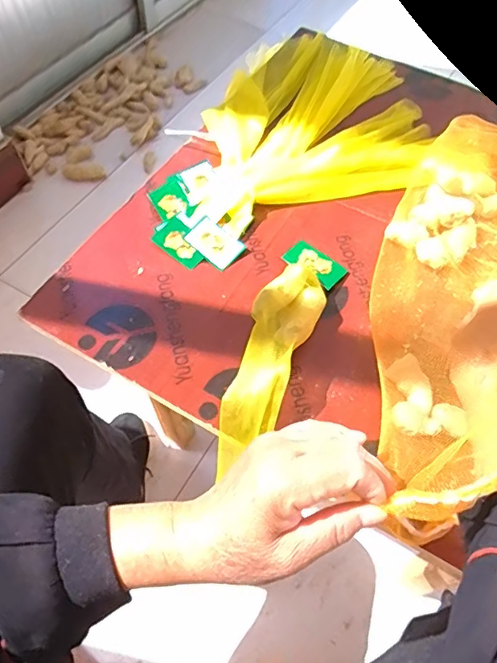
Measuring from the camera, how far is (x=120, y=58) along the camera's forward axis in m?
1.661

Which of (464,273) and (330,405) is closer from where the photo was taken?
(330,405)

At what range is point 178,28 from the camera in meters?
1.793

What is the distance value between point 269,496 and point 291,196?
1.340 feet

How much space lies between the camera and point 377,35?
71.63 inches

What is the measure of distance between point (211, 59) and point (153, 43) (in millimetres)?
222

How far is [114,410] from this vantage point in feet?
3.265

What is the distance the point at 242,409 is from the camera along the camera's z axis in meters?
0.418

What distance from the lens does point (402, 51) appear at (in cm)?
180.0

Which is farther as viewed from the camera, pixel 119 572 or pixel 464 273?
pixel 464 273

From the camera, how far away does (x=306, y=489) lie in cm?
25.9

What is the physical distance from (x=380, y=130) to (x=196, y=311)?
35.6cm

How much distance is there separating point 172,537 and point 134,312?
263mm

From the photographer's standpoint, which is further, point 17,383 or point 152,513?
point 17,383

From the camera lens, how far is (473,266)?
0.543 meters

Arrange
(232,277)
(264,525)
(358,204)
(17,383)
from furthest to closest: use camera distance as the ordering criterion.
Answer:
1. (358,204)
2. (232,277)
3. (17,383)
4. (264,525)

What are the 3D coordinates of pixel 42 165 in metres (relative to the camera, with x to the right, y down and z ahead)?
(-0.561, -0.451, 1.360)

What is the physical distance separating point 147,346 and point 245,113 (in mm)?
372

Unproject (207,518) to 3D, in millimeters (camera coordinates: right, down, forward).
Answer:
(-23, 105, 281)

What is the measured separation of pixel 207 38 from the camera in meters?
1.774

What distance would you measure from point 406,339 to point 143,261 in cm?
28.2

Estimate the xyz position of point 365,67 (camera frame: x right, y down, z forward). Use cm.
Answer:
(16.8, -37.9, 71.9)

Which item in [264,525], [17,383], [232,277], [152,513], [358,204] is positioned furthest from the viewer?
[358,204]
